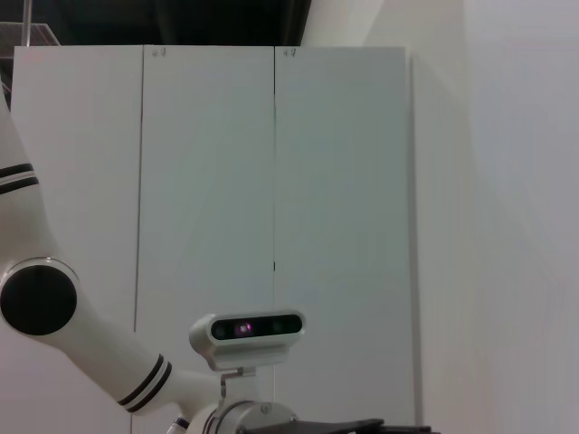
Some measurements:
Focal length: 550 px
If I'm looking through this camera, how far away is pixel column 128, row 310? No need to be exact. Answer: Looks like 114 centimeters.
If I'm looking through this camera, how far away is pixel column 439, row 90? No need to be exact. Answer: Looks like 107 centimeters.
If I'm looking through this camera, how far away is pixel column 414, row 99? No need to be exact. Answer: Looks like 120 centimeters.
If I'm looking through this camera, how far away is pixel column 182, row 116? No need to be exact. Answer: Looks like 120 centimeters.
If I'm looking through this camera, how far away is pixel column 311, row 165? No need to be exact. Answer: Looks like 118 centimeters.
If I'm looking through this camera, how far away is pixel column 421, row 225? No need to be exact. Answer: Looks like 114 centimeters.
